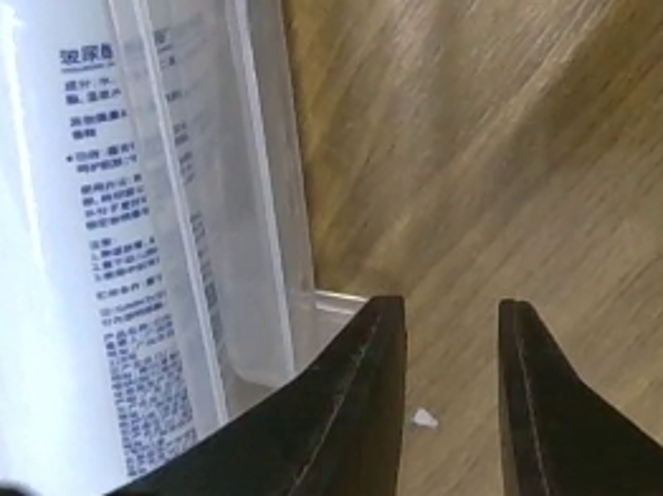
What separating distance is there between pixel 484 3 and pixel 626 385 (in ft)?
0.256

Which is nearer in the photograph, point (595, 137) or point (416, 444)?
point (595, 137)

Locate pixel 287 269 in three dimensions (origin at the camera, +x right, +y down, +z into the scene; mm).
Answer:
(-7, 4, 184)

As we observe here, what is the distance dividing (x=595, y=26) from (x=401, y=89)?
0.035 m

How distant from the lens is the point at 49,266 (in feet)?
0.482

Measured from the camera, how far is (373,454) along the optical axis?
0.356ft

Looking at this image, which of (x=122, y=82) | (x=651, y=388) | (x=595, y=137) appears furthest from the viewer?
(x=651, y=388)

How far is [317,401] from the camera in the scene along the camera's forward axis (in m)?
0.103

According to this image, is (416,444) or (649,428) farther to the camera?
(416,444)

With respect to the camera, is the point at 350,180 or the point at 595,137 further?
the point at 350,180

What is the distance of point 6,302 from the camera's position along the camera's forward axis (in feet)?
0.505

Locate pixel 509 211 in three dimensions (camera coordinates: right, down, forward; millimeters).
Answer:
(31, -6, 170)

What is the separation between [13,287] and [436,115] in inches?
2.75

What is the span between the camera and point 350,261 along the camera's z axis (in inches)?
7.51

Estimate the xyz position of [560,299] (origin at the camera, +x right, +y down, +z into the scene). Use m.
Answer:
(0.042, 0.009, 0.177)

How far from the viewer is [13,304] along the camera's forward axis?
0.154 m

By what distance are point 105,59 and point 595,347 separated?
10.1 centimetres

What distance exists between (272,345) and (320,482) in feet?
0.333

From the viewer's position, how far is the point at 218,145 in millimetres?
154

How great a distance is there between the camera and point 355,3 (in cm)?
16.0

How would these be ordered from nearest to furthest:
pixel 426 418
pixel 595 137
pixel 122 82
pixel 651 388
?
pixel 122 82, pixel 595 137, pixel 651 388, pixel 426 418

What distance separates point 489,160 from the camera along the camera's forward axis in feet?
0.545
